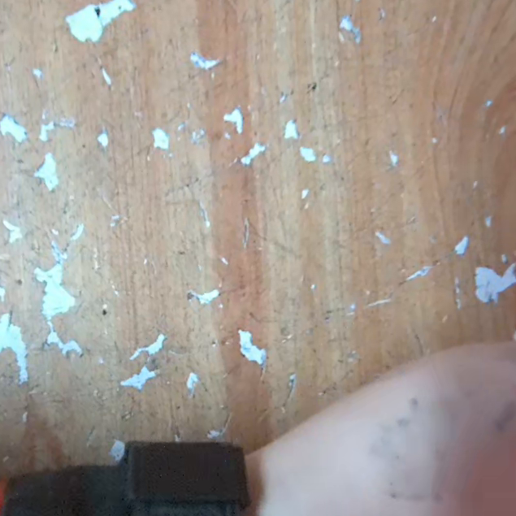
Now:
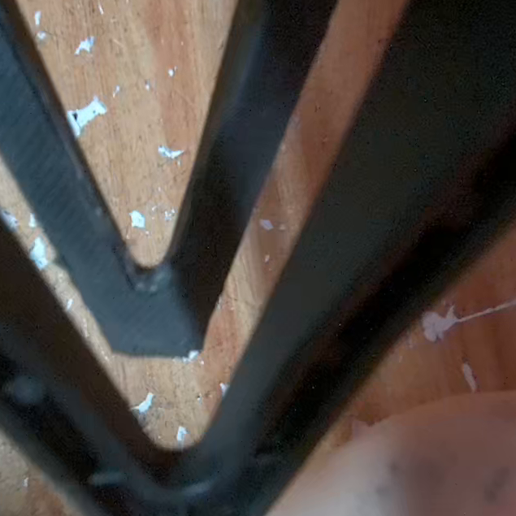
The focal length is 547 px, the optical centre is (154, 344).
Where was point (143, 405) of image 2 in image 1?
[153, 347]
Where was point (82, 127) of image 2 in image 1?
[105, 26]
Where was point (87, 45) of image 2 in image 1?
out of view
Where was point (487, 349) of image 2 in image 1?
out of view
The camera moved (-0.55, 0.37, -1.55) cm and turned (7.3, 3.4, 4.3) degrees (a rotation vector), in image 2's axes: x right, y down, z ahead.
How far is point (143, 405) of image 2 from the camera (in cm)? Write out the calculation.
Match in image 1: (153, 347)
Lens distortion: small
Corrected for the turn = (153, 347) rotated by (-7.3, -3.4, -4.3) degrees = (123, 418)
Disparity in x = 123 - 143 = -20 px
Pixels from centre = 123 - 154 = -31 px
Depth = (focal length * move right - pixels from centre * move ahead) / disparity = (547 * (-0.55) - (-31) * (-1.55)) / (-20) = (-300.85 - 48.05) / (-20) = -348.9 / (-20) = 17.4 cm
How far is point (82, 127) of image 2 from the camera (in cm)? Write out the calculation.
Match in image 1: (105, 26)
Lens distortion: small, but non-square pixels can throw off triangulation
Estimated depth ≈ 18.6 cm
